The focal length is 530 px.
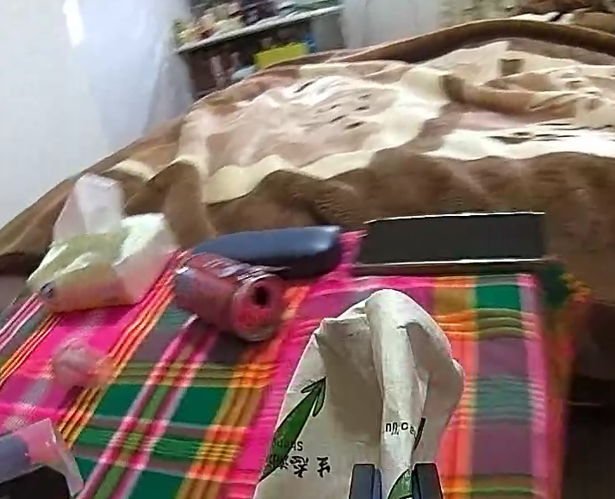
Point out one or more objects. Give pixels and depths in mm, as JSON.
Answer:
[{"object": "crumpled paper bag", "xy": [362, 400], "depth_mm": 138}]

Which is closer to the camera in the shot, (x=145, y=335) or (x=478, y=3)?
(x=145, y=335)

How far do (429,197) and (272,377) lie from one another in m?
0.33

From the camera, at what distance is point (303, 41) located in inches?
91.40

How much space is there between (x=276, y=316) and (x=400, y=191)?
280 mm

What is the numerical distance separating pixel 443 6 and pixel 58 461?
2.56 metres

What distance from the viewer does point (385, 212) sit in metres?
0.59

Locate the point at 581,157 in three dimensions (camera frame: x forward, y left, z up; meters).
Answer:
(0.585, -0.327, 0.126)

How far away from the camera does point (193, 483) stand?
272 mm

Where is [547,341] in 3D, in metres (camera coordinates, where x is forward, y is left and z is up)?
(0.310, -0.152, -0.055)

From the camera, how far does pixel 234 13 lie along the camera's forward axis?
8.074ft

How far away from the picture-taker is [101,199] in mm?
474

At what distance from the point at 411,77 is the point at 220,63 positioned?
4.955ft

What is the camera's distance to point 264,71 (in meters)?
1.74

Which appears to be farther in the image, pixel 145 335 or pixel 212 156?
pixel 212 156

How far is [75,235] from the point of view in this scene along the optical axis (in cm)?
50.5

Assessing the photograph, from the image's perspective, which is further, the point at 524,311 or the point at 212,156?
the point at 212,156

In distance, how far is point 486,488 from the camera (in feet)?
0.72
